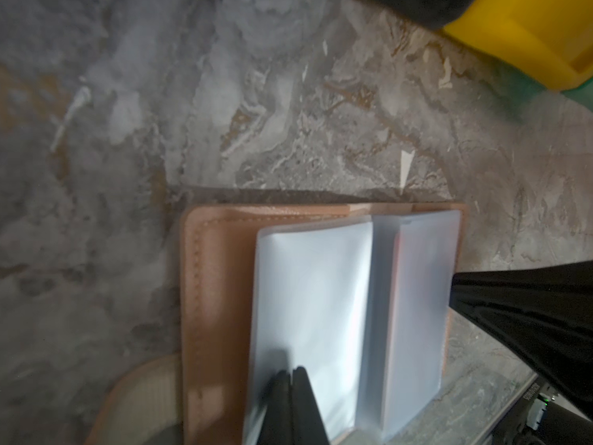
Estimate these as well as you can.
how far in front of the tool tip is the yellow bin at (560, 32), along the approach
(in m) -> Approximately 0.060 m
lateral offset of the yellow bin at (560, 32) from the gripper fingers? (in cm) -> Right 10.3 cm
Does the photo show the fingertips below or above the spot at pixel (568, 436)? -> Above
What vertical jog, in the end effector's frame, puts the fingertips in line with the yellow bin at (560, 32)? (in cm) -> Up 10.5 cm
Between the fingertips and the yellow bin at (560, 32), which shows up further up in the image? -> The yellow bin at (560, 32)
